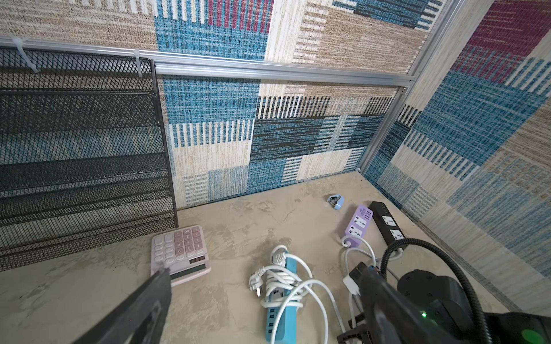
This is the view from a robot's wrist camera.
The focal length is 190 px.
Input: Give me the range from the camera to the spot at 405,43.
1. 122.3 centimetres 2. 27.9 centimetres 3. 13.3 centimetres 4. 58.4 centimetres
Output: 4
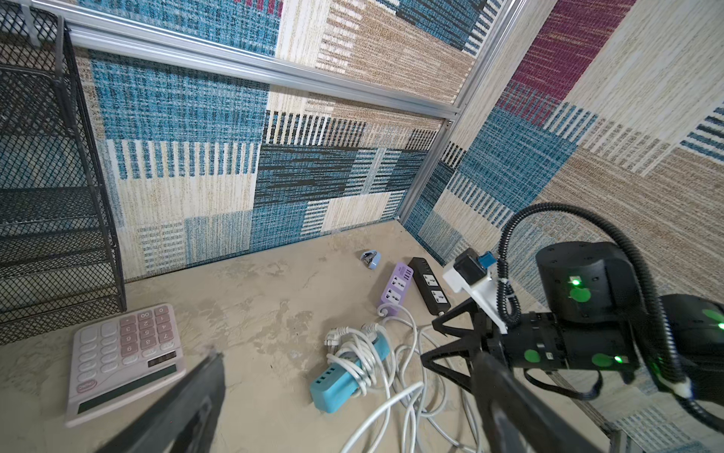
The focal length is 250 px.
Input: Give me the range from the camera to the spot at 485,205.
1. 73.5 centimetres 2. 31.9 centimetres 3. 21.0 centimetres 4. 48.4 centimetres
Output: 1
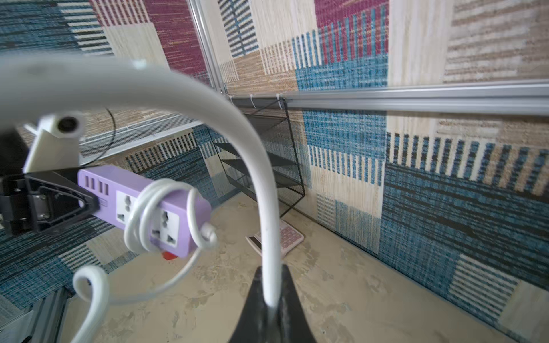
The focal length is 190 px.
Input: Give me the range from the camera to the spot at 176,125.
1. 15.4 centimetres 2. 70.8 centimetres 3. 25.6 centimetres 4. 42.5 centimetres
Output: 2
